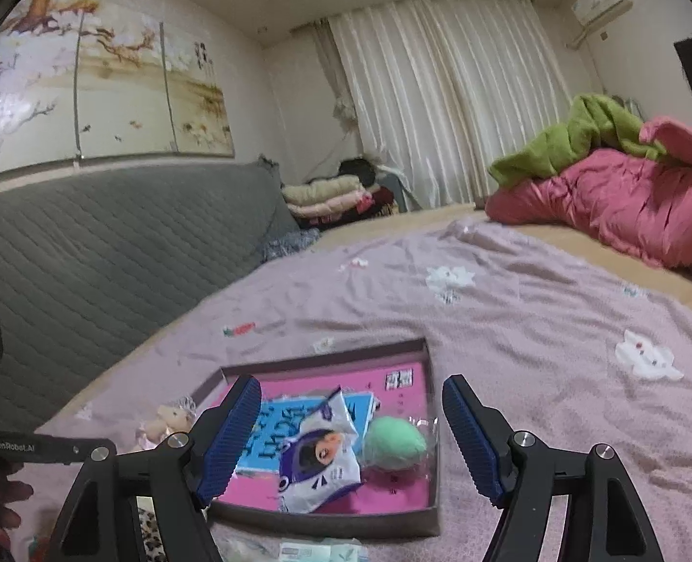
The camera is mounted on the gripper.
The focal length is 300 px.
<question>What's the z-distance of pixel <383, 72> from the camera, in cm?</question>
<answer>230.3</answer>
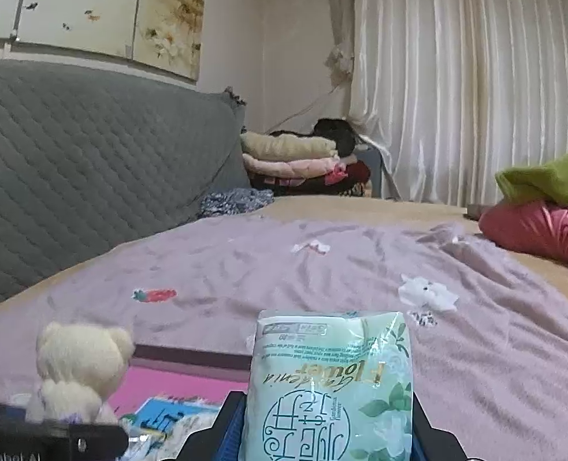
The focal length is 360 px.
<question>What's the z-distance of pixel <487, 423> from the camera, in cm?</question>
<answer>22.8</answer>
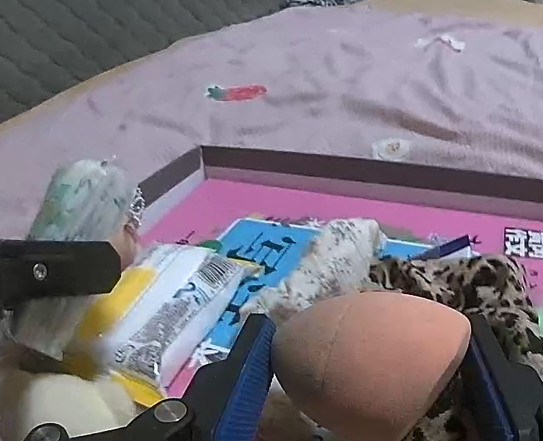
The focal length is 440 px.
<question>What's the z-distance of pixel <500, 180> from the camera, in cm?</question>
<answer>26.8</answer>
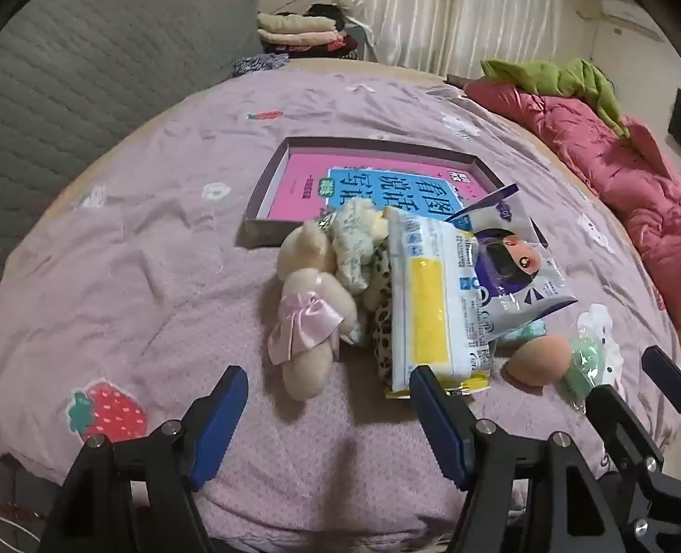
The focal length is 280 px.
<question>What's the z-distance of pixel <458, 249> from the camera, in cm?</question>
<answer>17.2</answer>
